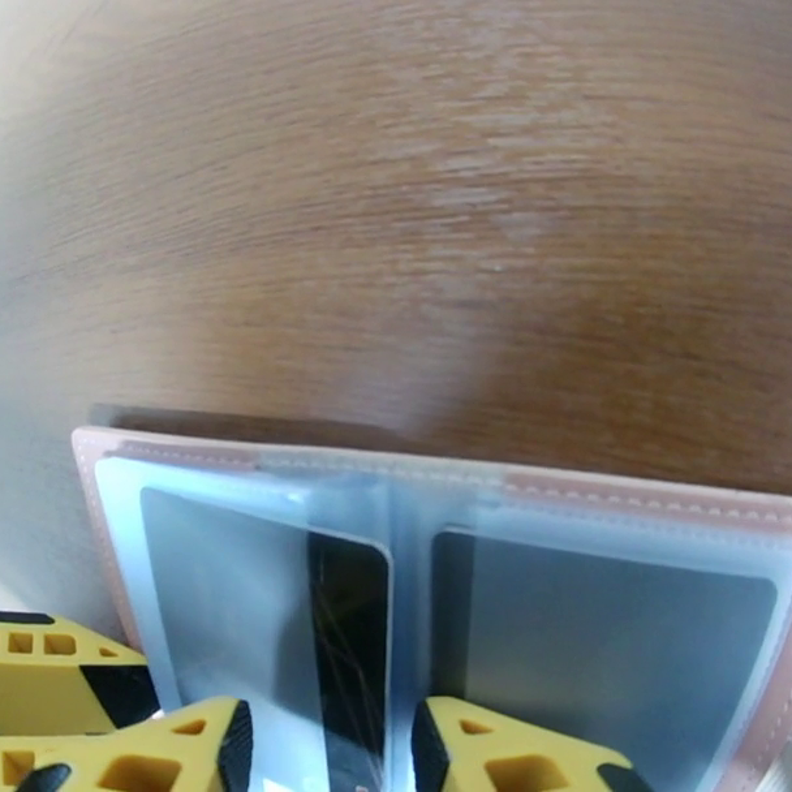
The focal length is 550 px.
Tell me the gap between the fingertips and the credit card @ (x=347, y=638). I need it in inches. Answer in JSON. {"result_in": 0.8}
